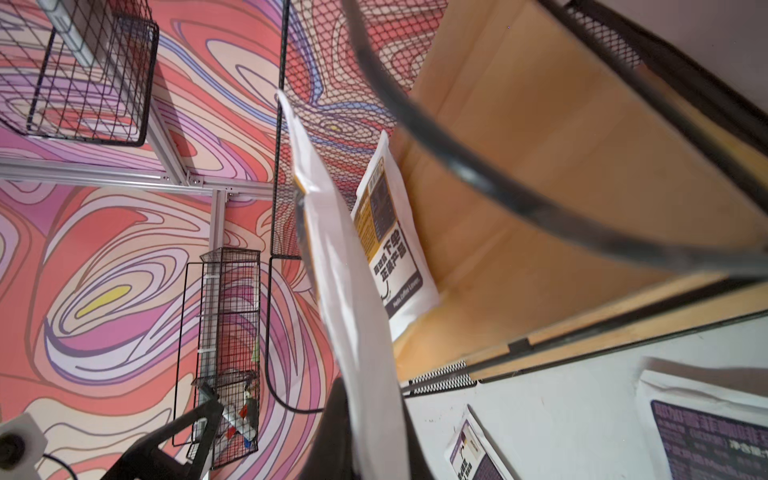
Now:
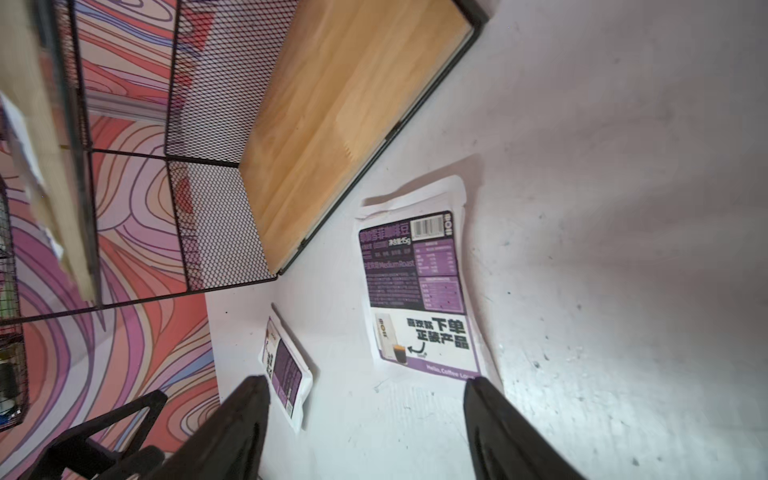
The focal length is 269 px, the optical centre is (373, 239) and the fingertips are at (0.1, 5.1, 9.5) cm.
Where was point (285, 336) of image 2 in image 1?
[491, 452]
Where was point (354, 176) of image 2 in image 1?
[640, 335]
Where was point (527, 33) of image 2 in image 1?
out of view
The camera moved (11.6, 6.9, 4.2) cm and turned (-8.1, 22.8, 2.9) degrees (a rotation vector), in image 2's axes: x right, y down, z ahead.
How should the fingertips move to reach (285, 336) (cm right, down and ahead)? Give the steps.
In image 1: (491, 452)
Lens distortion: small
Without the rotation = (491, 452) rotated by (8.1, -22.8, -2.9) degrees = (380, 379)
Parallax in x = 380 - 285 = 95 px
Pixels from centre = 380 - 373 = 7 px
Depth = (focal length · move right - pixels from centre · move ahead) / parallax = (269 · 11.6 - 7 · 4.2) / 95 = (3120.4 - 29.4) / 95 = 3091 / 95 = 32.5 cm
Right of the camera ≈ -10.6 cm
Down from the camera ≈ 10.9 cm
Offset = (right, down, depth) - fingertips = (-10.6, 10.9, 32.5) - (0.1, 5.1, 9.5) = (-10.7, 5.8, 23.0) cm
Between the fingers? no
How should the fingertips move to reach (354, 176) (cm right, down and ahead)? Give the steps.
In image 1: (640, 335)
Lens distortion: small
Without the rotation = (640, 335) rotated by (8.1, -22.8, -2.9) degrees = (479, 269)
Parallax in x = 479 - 354 = 125 px
Pixels from centre = 479 - 373 = 106 px
Depth = (focal length · move right - pixels from centre · move ahead) / parallax = (269 · 11.6 - 106 · 4.2) / 125 = (3120.4 - 445.2) / 125 = 2675.2 / 125 = 21.4 cm
Right of the camera ≈ -1.5 cm
Down from the camera ≈ -4.7 cm
Offset = (right, down, depth) - fingertips = (-1.5, -4.7, 21.4) - (0.1, 5.1, 9.5) = (-1.6, -9.8, 11.9) cm
Between the fingers? no
